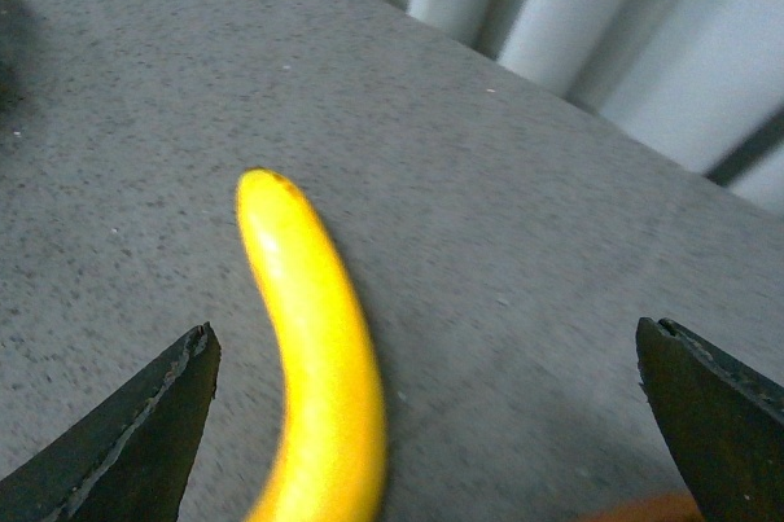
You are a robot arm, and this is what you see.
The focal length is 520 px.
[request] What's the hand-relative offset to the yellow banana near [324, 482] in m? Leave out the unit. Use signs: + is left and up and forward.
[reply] (0.023, -0.089, 0.028)
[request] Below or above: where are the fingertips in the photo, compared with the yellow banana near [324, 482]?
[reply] above
